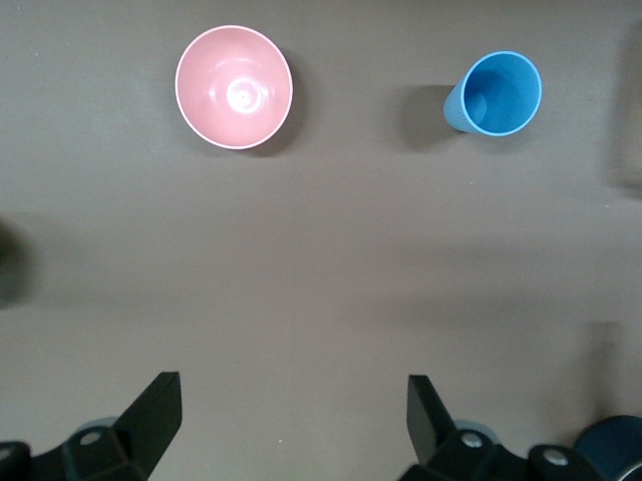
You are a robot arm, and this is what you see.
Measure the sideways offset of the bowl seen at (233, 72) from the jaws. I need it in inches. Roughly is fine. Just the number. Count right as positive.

-4

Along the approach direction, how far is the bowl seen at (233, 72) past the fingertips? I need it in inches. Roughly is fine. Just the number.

14

